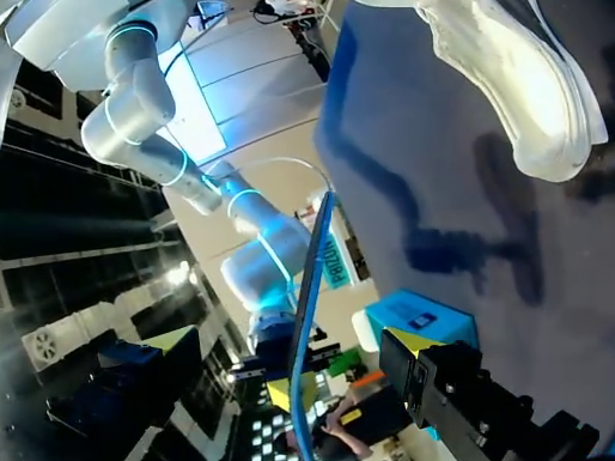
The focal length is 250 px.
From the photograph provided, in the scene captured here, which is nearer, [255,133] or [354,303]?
[255,133]

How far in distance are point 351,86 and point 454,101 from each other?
0.312 m

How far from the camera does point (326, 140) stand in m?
0.892

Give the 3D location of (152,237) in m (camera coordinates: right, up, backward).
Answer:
(-3.565, -0.152, -5.062)

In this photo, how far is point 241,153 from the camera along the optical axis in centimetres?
210.1

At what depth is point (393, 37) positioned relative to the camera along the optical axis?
300 millimetres

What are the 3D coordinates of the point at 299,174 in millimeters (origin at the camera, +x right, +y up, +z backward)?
(-65, 494, -2187)

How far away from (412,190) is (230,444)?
6.627 m

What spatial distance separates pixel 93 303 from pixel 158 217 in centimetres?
269.5

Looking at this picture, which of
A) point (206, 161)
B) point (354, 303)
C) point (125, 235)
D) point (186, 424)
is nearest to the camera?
point (206, 161)

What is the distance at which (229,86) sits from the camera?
2106 mm

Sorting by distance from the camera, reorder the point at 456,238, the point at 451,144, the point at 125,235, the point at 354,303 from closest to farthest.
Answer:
the point at 451,144, the point at 456,238, the point at 354,303, the point at 125,235

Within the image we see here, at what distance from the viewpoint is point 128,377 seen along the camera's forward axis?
1.96 inches

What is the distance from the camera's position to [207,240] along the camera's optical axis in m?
2.199

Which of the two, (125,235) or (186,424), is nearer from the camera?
(186,424)

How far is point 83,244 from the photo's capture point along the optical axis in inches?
119.37

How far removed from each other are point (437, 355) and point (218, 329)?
6.618 metres

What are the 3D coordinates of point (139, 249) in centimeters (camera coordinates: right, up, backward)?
(-361.6, -40.1, -458.9)

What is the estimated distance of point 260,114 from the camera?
6.943ft

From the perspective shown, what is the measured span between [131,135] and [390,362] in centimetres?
47.0

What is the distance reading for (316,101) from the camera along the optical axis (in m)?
2.175

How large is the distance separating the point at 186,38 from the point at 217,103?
1.030 m

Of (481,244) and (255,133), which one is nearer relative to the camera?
(481,244)
